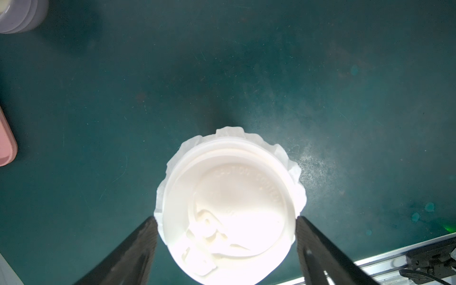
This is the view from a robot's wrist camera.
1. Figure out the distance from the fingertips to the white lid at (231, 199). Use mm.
Around 17 millimetres, I'd say.
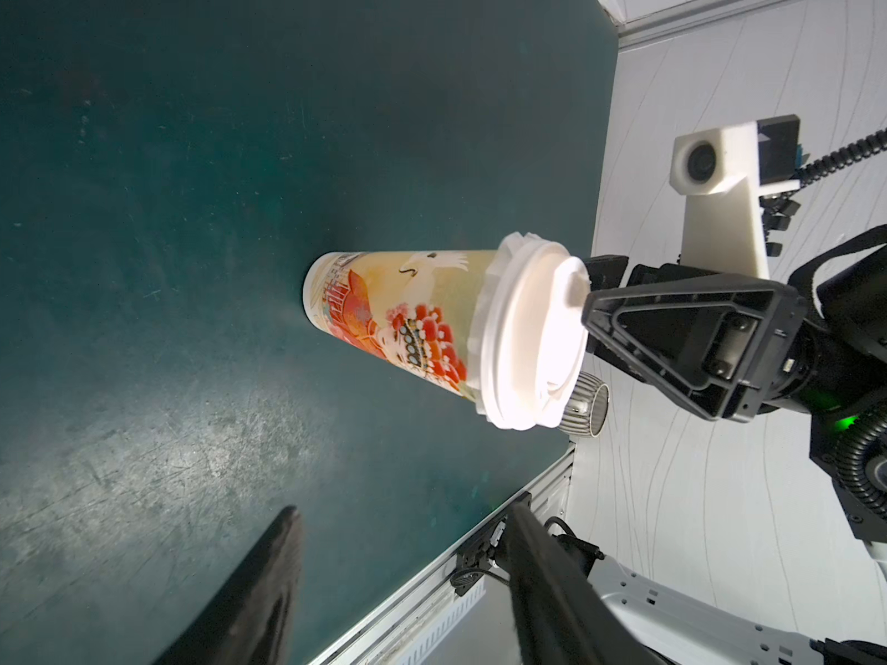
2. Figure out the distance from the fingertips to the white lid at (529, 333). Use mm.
Around 90 millimetres, I'd say.
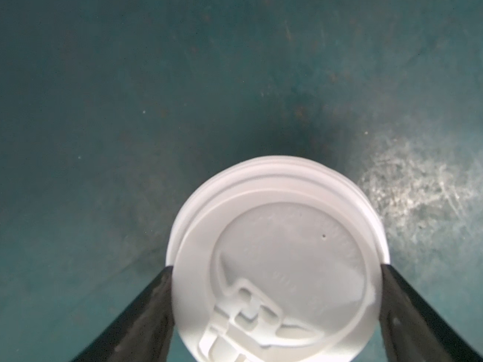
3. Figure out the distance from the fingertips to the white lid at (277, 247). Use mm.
Around 25 millimetres, I'd say.
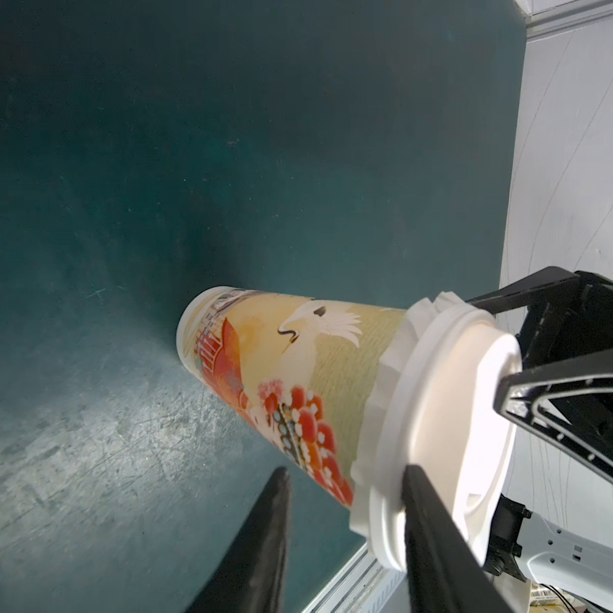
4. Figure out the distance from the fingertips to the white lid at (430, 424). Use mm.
Around 29 millimetres, I'd say.
